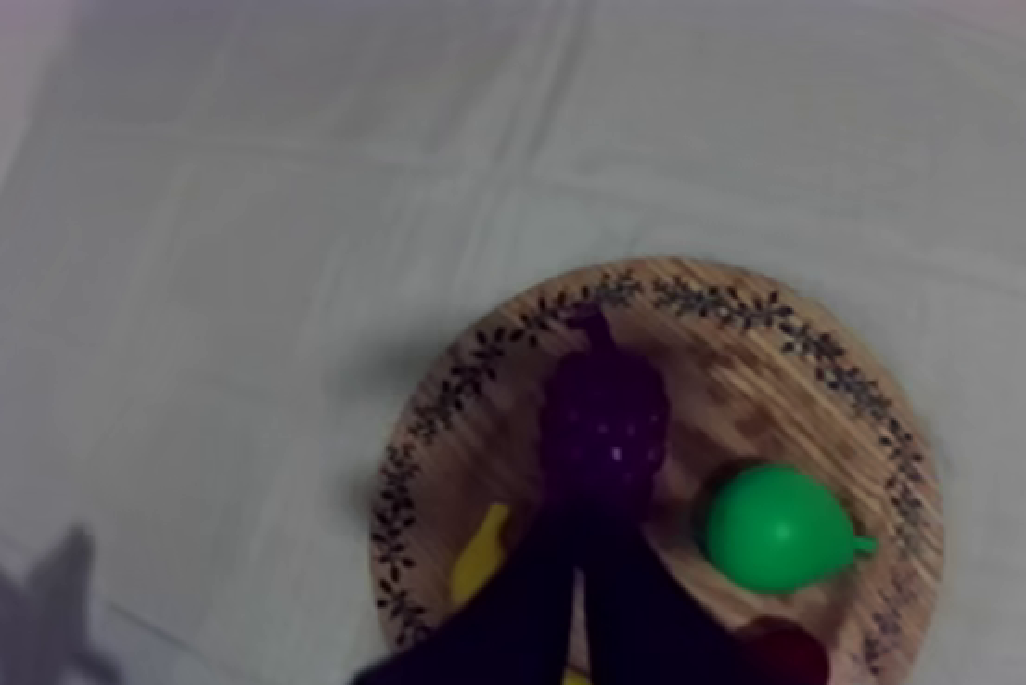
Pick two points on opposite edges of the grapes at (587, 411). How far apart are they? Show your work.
Physical span ≈ 6.0 cm
Edge pixels: (542, 403), (667, 425)
Span in the image = sqrt((667 - 542)^2 + (425 - 403)^2) = 127 px
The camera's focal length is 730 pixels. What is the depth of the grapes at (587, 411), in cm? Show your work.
Distance = focal length * physical span / span in the image = 730 * 6.0 / 127 = 34.5 cm
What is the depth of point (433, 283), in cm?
40.6
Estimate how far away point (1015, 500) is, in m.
0.362
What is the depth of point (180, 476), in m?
0.387
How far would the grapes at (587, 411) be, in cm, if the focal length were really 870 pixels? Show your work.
Distance = focal length * physical span / span in the image = 870 * 6.0 / 127 = 41.1 cm
